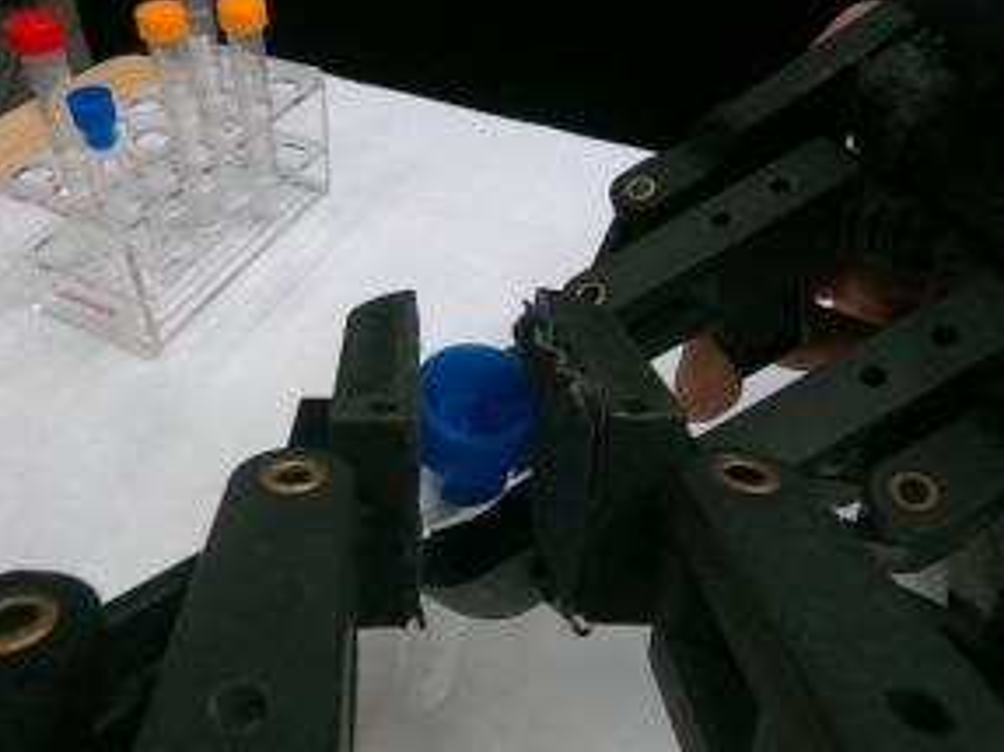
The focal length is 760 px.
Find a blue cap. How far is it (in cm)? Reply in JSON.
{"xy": [477, 382], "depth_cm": 11.2}
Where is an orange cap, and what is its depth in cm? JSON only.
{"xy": [239, 5], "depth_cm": 33.4}
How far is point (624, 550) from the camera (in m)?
0.08
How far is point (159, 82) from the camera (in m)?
0.35
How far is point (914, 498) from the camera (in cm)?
9.2
